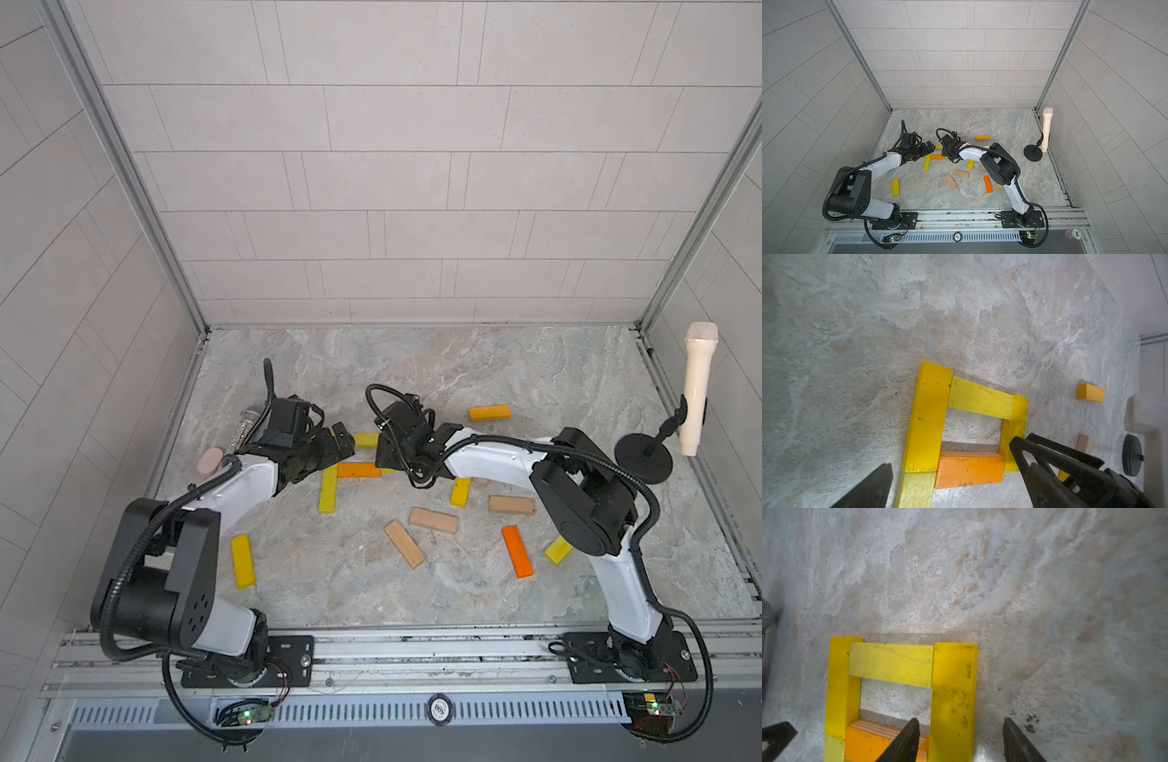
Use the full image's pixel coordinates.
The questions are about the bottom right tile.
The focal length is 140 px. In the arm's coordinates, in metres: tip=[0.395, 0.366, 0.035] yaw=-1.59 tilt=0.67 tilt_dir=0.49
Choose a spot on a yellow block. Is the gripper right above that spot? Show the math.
Yellow block: pixel (953, 690)
Spot straight below the gripper: (960, 722)
Error right in the picture ≈ -0.005 m
Error up in the picture ≈ 0.019 m
Picture right, in the arm's axes = (cos(yaw), sin(yaw)) = (cos(-1.59), sin(-1.59)) = (-0.019, -1.000)
Picture up, in the arm's axes = (-sin(yaw), cos(yaw)) = (1.000, -0.019)
Move = error right * picture right + error up * picture up = -0.005 * (-0.019, -1.000) + 0.019 * (1.000, -0.019) = (0.019, 0.005) m
Target = tip + move = (0.395, 0.366) + (0.019, 0.005) = (0.414, 0.371) m
Length of the move = sqrt(0.019^2 + 0.005^2) = 0.01965 m
Lined up (within 0.02 m)? 0.01965 < 0.02, so yes
